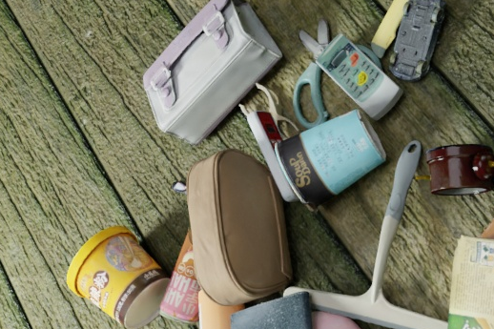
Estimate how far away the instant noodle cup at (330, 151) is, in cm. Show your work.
Edges: (287, 178), (378, 137)
Actual size parallel to the image plane ≈ 13.2 cm
Apparent size = sqrt((378 - 287)^2 + (178 - 137)^2) = 100 px
Focal length ≈ 880 px
Depth = focal length * actual size / apparent size = 880 * 13.2 / 100 = 116.2 cm
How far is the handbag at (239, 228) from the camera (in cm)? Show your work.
Edges: (227, 149), (248, 302)
Actual size parallel to the image plane ≈ 20.7 cm
Apparent size = sqrt((248 - 227)^2 + (302 - 149)^2) = 154 px
Depth = focal length * actual size / apparent size = 880 * 20.7 / 154 = 118.3 cm
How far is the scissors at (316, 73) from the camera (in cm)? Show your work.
Edges: (360, 46), (306, 128)
Actual size parallel to the image plane ≈ 13.8 cm
Apparent size = sqrt((360 - 306)^2 + (128 - 46)^2) = 98 px
Depth = focal length * actual size / apparent size = 880 * 13.8 / 98 = 123.9 cm
